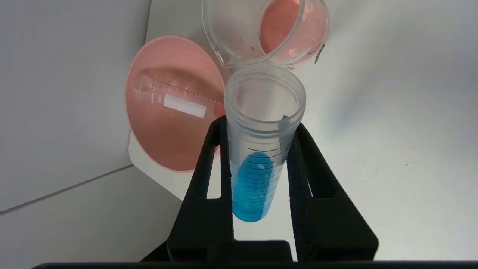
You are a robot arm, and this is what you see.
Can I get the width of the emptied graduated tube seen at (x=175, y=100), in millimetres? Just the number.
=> 28
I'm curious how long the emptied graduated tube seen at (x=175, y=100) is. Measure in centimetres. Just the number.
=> 10.2
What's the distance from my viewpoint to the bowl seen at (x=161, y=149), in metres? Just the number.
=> 0.305
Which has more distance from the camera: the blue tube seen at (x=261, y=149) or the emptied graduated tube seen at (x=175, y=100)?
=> emptied graduated tube
